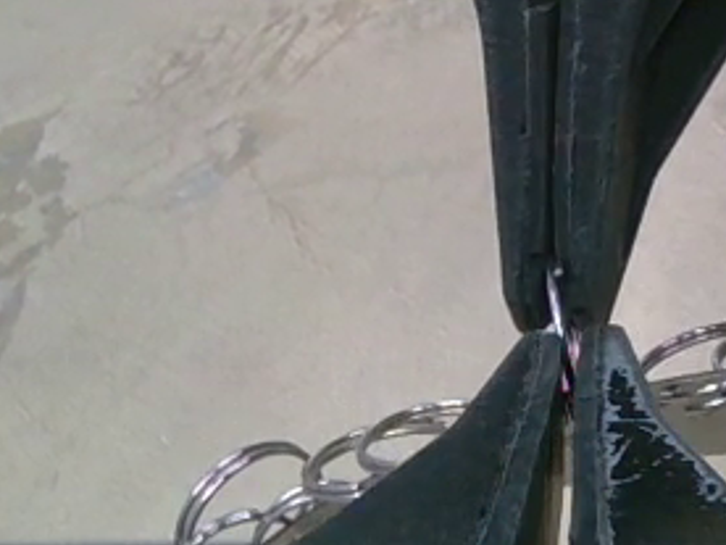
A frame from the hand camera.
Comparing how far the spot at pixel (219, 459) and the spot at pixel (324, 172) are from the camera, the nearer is the spot at pixel (219, 459).
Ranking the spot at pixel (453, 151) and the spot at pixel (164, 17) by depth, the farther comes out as the spot at pixel (164, 17).
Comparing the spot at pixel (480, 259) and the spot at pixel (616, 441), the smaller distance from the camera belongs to the spot at pixel (616, 441).
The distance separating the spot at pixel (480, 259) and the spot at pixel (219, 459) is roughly 3.8 inches.
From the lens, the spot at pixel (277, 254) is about 14.8 inches away.
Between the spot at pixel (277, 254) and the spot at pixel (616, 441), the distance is 11.1 inches.
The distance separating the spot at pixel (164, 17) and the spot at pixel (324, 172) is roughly 5.0 inches.
